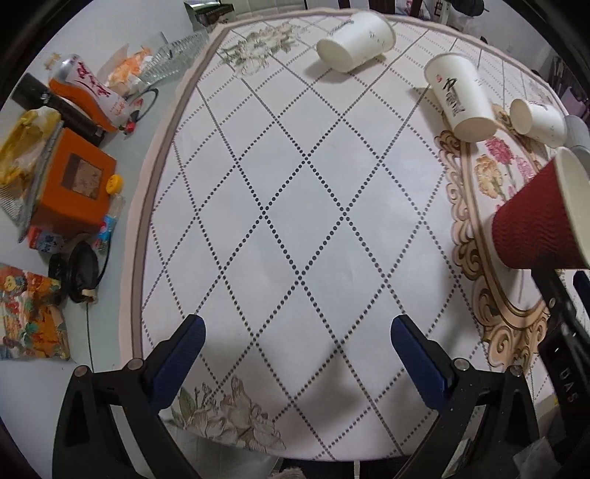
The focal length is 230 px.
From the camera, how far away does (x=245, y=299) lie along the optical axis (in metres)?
0.181

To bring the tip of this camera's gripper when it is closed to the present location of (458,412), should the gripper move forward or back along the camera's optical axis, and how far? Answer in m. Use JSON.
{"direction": "back", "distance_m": 0.088}

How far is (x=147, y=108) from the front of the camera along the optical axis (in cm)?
26.6

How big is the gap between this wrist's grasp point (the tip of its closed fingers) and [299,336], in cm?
5.1

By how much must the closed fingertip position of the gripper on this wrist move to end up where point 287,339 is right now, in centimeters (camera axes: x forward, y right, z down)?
(4.0, -0.7, 3.7)

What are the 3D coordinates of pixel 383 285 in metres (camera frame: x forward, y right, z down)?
(0.167, 0.068, 0.028)

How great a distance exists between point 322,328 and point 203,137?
233 mm

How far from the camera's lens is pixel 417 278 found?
163mm

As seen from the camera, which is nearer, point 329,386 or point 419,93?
point 329,386

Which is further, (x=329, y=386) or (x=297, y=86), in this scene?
(x=297, y=86)

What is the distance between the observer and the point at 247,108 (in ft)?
0.717

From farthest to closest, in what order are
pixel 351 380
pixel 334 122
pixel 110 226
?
pixel 110 226 > pixel 334 122 > pixel 351 380

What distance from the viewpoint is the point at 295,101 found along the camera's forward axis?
21.1 cm

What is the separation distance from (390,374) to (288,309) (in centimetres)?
10.1

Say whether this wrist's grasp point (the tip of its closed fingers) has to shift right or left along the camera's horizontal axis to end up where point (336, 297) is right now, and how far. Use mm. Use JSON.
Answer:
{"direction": "right", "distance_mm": 31}

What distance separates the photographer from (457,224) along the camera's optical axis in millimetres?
165

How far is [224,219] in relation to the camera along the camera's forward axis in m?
0.196

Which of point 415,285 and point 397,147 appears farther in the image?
point 397,147

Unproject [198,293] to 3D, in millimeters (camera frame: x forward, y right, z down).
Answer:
(188, -88, 39)

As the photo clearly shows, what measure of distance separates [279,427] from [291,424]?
1.1 cm

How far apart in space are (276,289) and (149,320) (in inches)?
5.69

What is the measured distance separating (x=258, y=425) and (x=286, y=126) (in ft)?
0.950

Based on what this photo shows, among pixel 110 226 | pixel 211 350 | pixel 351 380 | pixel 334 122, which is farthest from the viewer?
pixel 110 226

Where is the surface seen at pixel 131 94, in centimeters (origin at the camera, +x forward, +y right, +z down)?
(28.2, -33.6, -31.5)

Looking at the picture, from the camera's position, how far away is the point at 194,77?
252 mm

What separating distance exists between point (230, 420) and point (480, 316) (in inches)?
9.83

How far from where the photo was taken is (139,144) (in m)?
0.248
